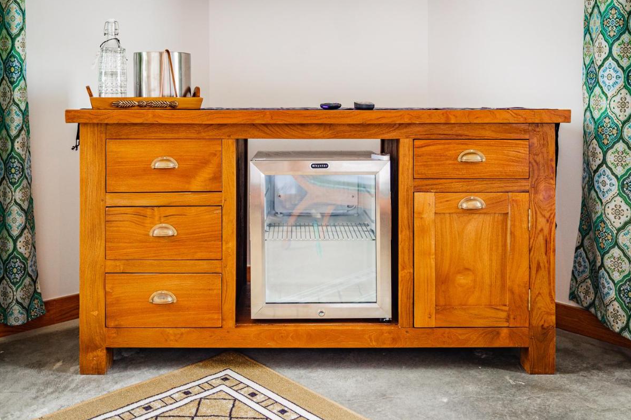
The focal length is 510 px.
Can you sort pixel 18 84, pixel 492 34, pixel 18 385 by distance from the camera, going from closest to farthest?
pixel 18 385
pixel 18 84
pixel 492 34

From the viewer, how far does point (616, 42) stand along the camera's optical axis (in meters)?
1.72

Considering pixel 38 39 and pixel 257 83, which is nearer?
pixel 38 39

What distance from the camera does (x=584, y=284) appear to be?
1.95m

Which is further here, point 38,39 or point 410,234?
point 38,39

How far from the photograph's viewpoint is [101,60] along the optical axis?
1763mm

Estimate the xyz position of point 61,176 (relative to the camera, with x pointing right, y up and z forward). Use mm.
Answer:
(-1058, 139, 2128)

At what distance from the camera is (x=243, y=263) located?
2149 millimetres

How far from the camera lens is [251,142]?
2484 millimetres

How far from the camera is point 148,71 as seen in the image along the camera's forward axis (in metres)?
1.75

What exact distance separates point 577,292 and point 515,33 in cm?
108

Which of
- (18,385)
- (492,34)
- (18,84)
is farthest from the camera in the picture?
(492,34)

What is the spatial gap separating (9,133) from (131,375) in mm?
985

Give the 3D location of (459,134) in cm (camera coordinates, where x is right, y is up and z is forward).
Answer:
(46, 24, 162)

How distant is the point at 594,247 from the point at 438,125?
80cm

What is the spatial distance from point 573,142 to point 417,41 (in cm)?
89

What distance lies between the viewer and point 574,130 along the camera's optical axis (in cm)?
200

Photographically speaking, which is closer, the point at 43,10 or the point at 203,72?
the point at 43,10

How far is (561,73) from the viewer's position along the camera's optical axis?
79.3 inches

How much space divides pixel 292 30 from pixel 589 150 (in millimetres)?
1425

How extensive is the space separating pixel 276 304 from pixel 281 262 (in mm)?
140

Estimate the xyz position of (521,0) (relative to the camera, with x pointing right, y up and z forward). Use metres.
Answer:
(0.85, 0.86, 2.10)

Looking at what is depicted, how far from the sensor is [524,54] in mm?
2106
